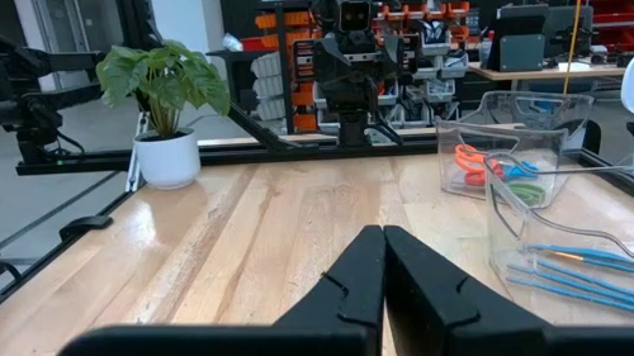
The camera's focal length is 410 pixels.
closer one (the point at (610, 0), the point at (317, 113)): point at (317, 113)
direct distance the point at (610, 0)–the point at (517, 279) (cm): 541.9
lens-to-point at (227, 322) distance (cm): 36.5
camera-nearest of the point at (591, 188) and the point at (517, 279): point at (517, 279)
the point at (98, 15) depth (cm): 490.5
